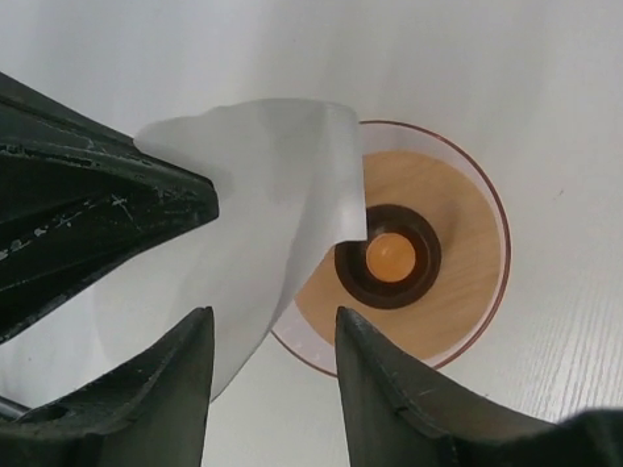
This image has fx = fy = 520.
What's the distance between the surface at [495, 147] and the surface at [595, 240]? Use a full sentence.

The estimated distance from the surface at [595, 240] to the surface at [495, 147] is 4.0 inches.

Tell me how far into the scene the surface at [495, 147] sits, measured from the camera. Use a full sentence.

The distance between the lens and the surface at [495, 147] is 16.4 inches.

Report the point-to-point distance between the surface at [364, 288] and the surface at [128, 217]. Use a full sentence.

distance from the surface at [364, 288] to the surface at [128, 217] is roughly 7.4 inches

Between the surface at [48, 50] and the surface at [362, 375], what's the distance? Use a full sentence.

As the crow flies, the surface at [48, 50] to the surface at [362, 375] is 22.9 inches.

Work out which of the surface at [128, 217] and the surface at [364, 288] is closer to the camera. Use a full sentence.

Comparing the surface at [128, 217] with the surface at [364, 288], the nearer to the camera is the surface at [128, 217].

